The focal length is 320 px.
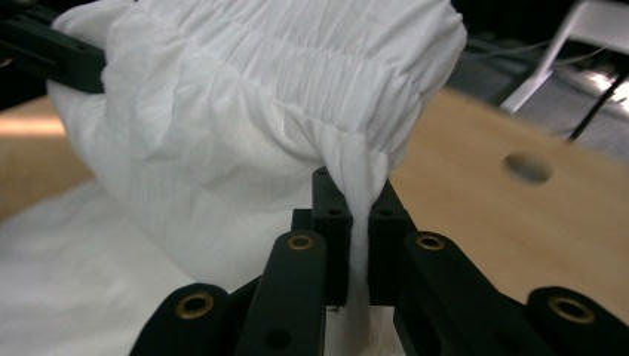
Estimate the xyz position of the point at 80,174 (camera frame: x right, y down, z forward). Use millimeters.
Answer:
(-252, -4, 346)

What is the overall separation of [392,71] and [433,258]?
0.054 m

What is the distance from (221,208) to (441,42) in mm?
101

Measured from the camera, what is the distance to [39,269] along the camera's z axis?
260mm

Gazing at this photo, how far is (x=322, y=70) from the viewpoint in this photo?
10.7cm

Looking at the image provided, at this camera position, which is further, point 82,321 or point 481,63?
point 481,63

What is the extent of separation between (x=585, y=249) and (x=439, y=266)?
32.6 cm

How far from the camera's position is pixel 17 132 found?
390mm

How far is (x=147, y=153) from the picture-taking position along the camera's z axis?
0.452 feet

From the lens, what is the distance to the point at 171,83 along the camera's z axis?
0.146 meters

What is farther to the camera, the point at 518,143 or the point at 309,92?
the point at 518,143

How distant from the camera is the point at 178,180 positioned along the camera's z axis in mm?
138

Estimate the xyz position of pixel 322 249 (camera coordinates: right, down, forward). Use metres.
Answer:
(0.002, 0.015, 0.069)

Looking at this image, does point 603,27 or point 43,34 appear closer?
point 43,34

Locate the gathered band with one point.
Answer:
[297,51]

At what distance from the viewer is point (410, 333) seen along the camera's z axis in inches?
2.72

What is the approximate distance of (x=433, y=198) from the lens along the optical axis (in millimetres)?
334

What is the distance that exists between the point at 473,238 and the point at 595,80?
196.5 centimetres
